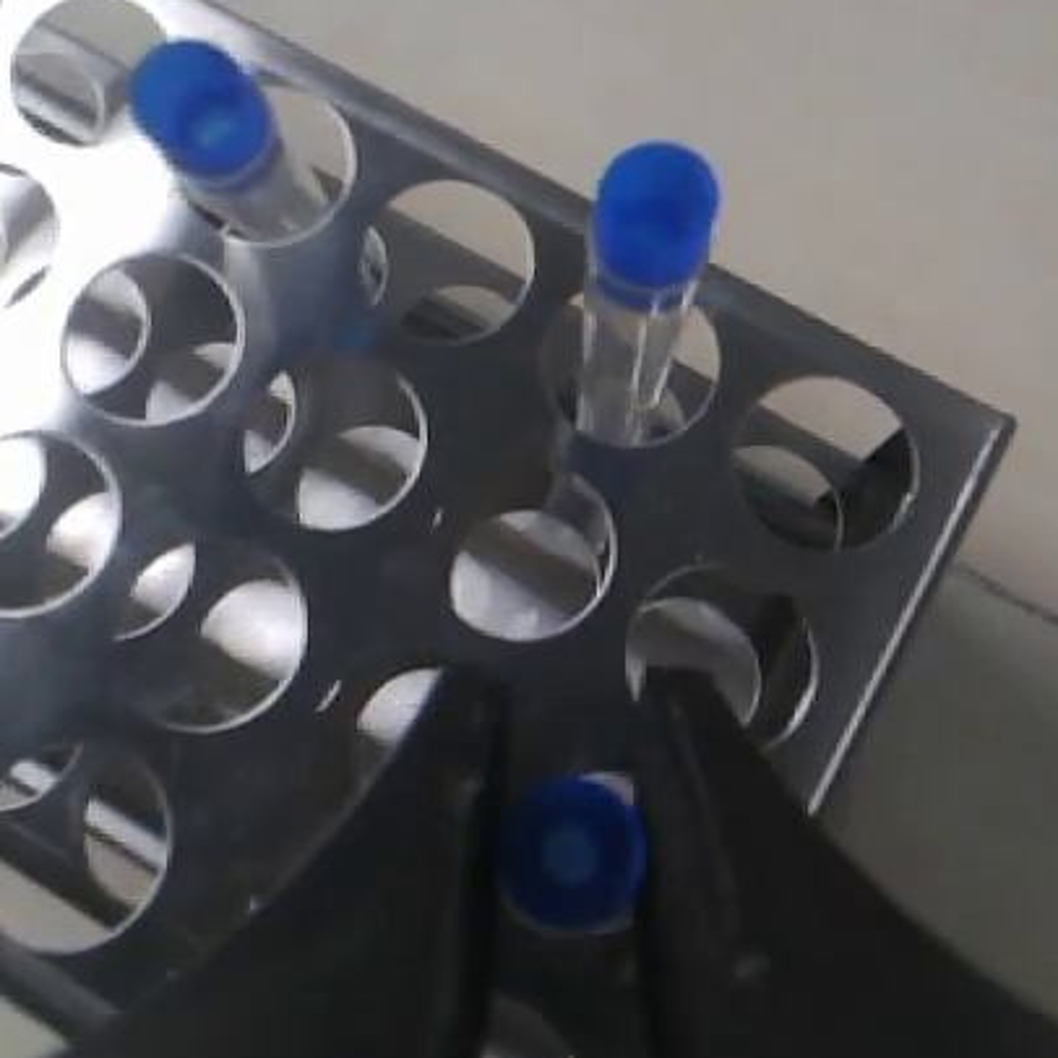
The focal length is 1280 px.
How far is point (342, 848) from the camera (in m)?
0.08
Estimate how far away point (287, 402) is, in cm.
15.3
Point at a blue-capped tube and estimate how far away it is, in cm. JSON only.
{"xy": [655, 196], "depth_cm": 12.1}
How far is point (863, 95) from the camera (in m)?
0.26
